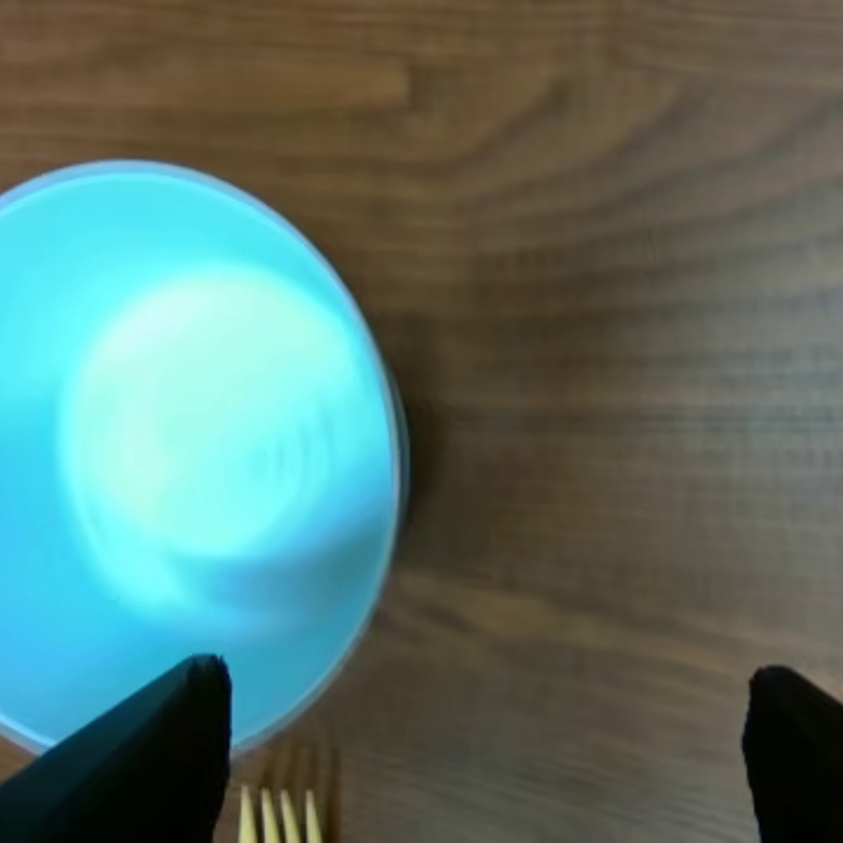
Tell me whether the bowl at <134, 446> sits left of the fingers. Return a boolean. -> true
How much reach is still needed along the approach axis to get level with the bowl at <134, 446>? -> approximately 10.3 centimeters
